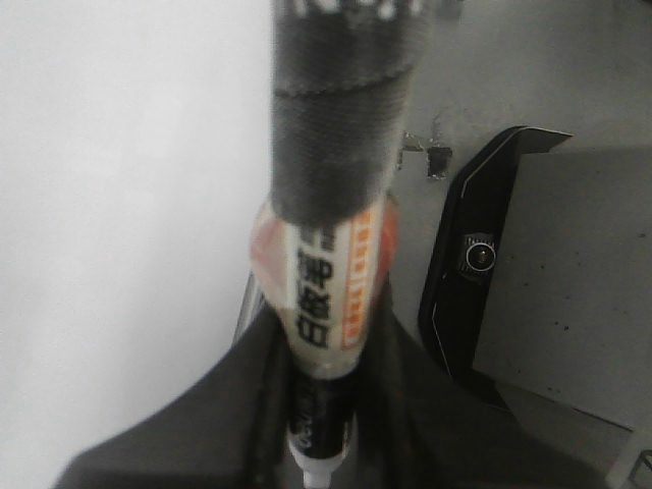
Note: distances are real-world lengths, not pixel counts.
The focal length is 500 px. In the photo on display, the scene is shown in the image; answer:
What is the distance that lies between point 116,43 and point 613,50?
1108mm

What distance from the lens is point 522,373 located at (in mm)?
693

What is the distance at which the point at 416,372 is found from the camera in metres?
0.088

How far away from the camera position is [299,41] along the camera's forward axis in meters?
0.070

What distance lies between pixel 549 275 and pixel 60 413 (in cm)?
59.9

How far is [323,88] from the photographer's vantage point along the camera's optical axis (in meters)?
0.071

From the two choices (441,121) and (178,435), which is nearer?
(178,435)

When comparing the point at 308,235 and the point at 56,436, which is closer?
the point at 308,235

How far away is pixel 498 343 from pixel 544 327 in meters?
0.126

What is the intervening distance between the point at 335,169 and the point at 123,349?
11.86 inches

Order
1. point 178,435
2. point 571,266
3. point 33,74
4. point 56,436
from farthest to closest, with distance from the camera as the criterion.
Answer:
point 571,266, point 56,436, point 33,74, point 178,435

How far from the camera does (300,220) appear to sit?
8.3cm

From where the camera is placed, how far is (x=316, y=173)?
78 mm

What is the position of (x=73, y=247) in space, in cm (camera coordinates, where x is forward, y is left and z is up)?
(29.6, 14.9, -1.5)

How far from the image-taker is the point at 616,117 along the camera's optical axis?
41.54 inches

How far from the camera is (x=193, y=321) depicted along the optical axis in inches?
14.55

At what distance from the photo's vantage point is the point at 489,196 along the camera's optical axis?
949 millimetres

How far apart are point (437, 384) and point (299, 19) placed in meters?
0.061

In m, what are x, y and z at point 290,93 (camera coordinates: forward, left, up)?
(0.074, 0.005, 0.019)

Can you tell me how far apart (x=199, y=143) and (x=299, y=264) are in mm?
282

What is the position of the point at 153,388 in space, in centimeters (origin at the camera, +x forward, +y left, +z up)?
(35.2, 12.1, -11.7)

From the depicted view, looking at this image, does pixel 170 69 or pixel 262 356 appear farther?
pixel 170 69

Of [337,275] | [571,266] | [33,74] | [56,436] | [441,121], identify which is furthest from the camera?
[441,121]
